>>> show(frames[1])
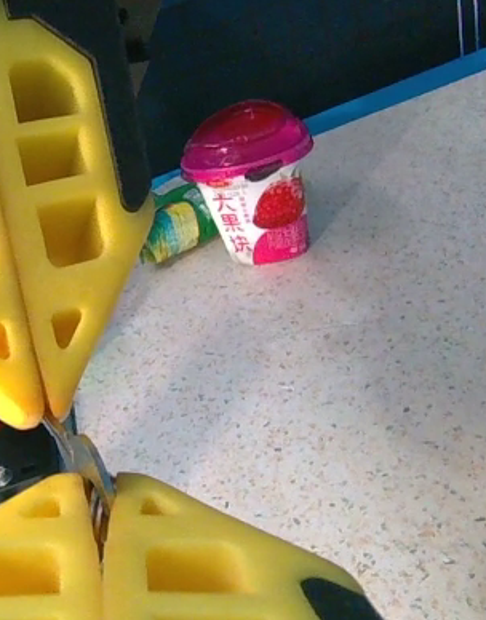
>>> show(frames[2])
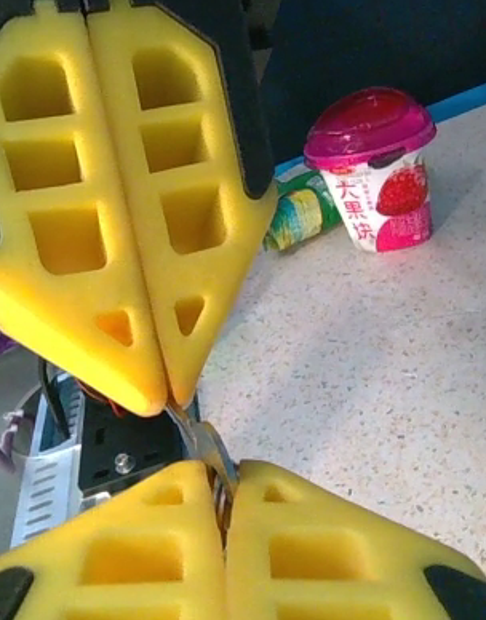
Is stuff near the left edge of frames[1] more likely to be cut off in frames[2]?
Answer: no
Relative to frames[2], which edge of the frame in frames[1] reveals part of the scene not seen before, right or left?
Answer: right
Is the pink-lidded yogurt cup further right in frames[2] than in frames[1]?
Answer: yes
